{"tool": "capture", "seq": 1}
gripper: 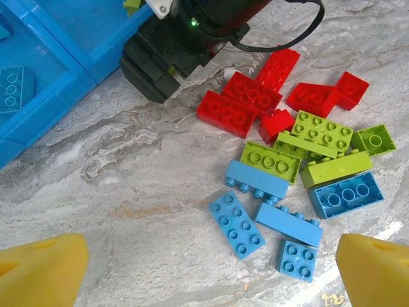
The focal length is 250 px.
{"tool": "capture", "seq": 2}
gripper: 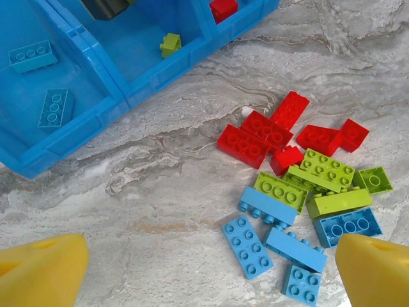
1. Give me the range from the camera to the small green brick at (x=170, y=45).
38.1 cm
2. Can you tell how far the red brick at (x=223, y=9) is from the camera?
41.2 cm
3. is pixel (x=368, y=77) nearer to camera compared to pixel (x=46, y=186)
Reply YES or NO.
NO
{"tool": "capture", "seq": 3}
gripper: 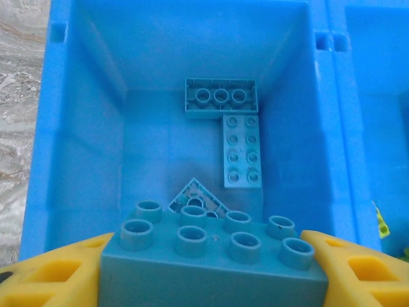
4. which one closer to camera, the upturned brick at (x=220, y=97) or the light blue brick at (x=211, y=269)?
The light blue brick
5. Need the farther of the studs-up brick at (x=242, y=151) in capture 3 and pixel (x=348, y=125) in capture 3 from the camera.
The studs-up brick at (x=242, y=151) in capture 3
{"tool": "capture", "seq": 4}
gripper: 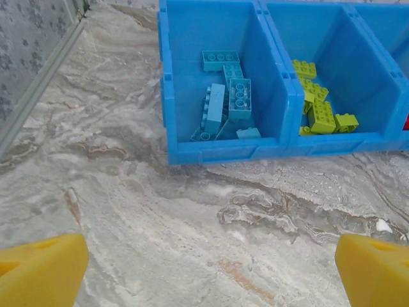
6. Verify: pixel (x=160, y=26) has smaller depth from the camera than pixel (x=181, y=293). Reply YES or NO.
NO
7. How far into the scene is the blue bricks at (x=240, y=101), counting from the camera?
35.8 cm
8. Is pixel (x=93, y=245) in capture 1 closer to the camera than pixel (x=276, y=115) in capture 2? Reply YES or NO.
YES
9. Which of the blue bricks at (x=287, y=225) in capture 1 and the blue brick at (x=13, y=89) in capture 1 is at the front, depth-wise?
The blue bricks
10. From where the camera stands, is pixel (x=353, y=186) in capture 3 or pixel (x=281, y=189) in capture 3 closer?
Pixel (x=353, y=186) in capture 3
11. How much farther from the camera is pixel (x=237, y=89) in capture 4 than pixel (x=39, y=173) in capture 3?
25.7 cm
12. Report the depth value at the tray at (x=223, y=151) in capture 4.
31.6 cm
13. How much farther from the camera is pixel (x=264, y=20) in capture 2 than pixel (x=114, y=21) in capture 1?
9.4 cm
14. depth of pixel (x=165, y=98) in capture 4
26.8 cm
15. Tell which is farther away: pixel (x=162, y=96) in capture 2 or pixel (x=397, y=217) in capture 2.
Pixel (x=162, y=96) in capture 2
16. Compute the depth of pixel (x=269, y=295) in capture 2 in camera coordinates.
27.6 cm
